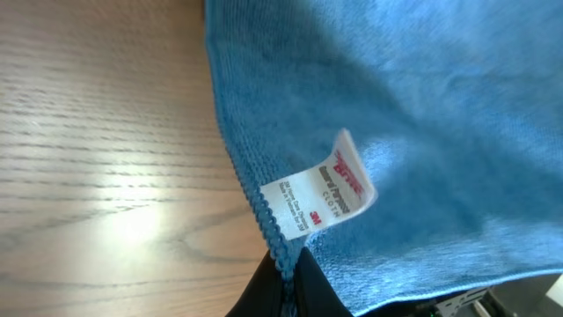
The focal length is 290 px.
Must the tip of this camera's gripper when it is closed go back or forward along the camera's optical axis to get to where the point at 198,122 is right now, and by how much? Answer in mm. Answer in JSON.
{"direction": "forward", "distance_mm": 84}

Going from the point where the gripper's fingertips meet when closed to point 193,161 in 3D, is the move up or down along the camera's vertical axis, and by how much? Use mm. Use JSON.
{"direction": "up", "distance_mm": 32}

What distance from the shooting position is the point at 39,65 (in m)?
0.134

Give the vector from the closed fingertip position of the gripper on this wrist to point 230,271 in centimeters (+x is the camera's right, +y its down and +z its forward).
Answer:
(-4.6, 6.6, 15.7)

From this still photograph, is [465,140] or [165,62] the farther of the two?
[465,140]

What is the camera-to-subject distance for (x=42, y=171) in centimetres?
15.5

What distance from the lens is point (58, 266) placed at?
0.184 metres

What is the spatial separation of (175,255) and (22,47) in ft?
0.520

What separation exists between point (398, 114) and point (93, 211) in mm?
217

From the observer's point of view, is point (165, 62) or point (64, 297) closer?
point (165, 62)

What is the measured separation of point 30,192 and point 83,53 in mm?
84

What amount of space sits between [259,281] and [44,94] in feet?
0.481

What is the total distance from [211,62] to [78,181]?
104mm

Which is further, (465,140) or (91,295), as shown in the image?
(465,140)

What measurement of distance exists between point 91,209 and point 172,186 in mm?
49

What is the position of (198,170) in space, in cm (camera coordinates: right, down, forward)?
(-5.8, 0.8, 19.4)

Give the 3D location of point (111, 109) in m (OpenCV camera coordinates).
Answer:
(-0.095, -0.027, 0.155)

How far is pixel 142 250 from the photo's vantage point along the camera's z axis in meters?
0.205

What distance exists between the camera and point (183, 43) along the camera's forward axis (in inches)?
6.13

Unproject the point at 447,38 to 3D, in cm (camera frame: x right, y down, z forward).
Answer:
(12.1, -8.9, 20.9)

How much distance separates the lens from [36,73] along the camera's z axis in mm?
135

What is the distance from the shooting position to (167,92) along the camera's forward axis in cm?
16.3

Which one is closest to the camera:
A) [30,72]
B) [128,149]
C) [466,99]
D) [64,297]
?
[30,72]

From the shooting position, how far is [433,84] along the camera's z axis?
0.716 ft

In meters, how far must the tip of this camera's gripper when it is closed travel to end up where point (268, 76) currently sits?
0.114

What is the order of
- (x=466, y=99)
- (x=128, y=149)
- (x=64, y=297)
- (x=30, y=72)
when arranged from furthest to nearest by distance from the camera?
(x=466, y=99) > (x=64, y=297) > (x=128, y=149) > (x=30, y=72)

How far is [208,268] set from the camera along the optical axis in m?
0.240
